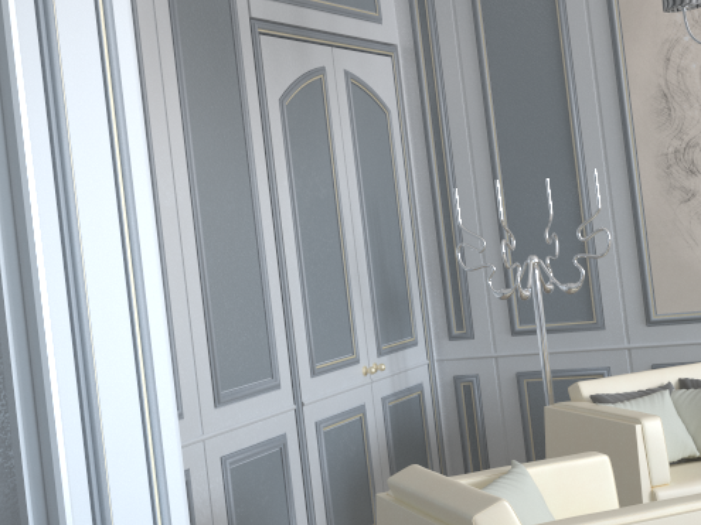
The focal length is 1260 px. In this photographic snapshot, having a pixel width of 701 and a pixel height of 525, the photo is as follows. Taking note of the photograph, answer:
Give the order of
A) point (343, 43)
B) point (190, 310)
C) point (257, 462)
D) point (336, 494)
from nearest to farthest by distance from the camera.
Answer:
1. point (190, 310)
2. point (257, 462)
3. point (336, 494)
4. point (343, 43)

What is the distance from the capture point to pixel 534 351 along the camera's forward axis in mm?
5379

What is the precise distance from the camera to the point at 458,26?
17.8 feet

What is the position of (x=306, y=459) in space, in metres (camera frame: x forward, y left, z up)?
(4.53, 0.16, -0.70)

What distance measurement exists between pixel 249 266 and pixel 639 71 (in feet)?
6.15

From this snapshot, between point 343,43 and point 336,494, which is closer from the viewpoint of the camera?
point 336,494

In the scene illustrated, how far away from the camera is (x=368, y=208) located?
5179 millimetres

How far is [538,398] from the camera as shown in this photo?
5390mm

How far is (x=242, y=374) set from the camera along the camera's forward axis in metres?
4.23

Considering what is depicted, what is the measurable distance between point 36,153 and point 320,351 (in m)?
2.85

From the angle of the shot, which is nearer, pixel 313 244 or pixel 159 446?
pixel 159 446

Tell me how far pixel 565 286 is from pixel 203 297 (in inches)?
57.4

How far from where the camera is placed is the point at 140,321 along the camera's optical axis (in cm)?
211

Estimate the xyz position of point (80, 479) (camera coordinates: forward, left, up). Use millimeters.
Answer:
(1953, 418, -334)

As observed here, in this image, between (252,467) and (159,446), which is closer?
(159,446)

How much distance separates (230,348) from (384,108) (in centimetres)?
163

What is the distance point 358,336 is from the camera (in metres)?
5.00

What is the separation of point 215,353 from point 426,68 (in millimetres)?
1998

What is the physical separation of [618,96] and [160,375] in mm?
3417

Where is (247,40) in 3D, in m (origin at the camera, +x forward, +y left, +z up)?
(4.46, 0.37, 0.79)

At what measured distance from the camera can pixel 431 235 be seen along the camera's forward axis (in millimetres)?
5569

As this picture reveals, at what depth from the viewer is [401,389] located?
5.29m

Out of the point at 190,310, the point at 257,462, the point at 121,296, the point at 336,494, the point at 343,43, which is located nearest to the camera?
the point at 121,296
